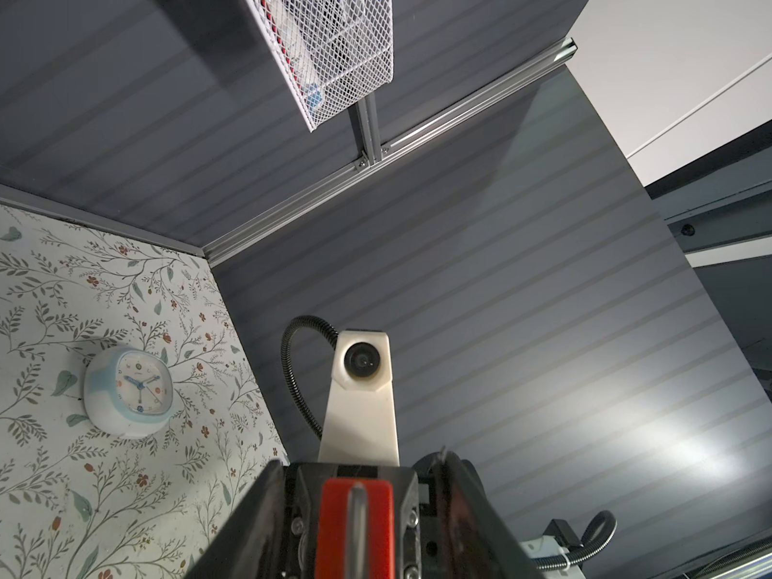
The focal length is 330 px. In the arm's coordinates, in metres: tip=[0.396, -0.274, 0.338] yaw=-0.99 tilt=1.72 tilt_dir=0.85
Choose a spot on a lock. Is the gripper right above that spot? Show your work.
Lock: at (333, 526)
Where the gripper would land: below the picture
Offset right in the picture ~ 0.004 m
Offset up in the picture ~ -0.006 m (as if seen from straight overhead; perspective puts the point's pixel above the landing spot)
Picture right, in the arm's axes = (cos(yaw), sin(yaw)) = (cos(-0.99), sin(-0.99)) = (0.549, -0.836)
Picture up, in the arm's axes = (-sin(yaw), cos(yaw)) = (0.836, 0.549)
Move = offset right * picture right + offset up * picture up = 0.004 * (0.549, -0.836) + (-0.006) * (0.836, 0.549) = (-0.003, -0.007) m
Goal = tip + move = (0.396, -0.274) + (-0.003, -0.007) = (0.393, -0.281) m
Distance to move = sqrt((-0.003)**2 + (-0.007)**2) = 0.008 m
Lined up (within 0.02 m)? 0.008 < 0.02, so yes
